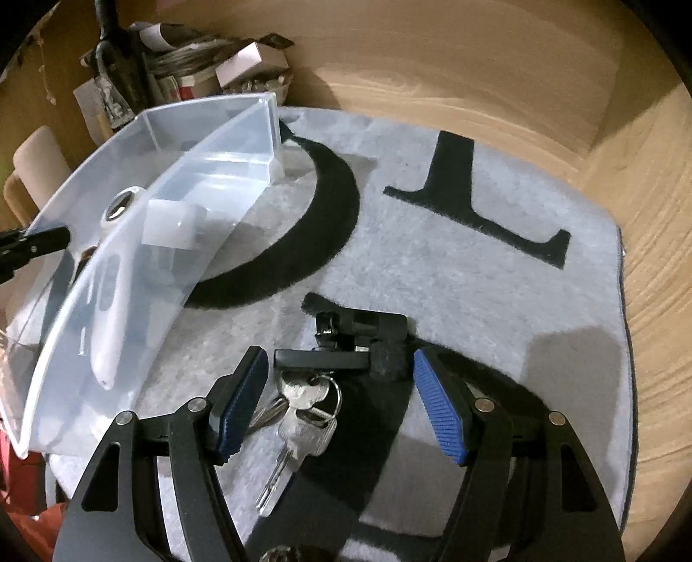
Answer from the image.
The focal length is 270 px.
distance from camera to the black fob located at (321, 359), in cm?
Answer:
Approx. 12 centimetres
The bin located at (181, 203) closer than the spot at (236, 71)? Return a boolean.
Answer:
True
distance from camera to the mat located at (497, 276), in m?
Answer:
Approx. 0.16 metres
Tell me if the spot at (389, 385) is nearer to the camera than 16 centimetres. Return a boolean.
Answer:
True
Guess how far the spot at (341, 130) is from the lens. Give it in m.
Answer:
Approx. 0.25 metres
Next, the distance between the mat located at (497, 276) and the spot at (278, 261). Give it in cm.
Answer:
Approx. 14 centimetres
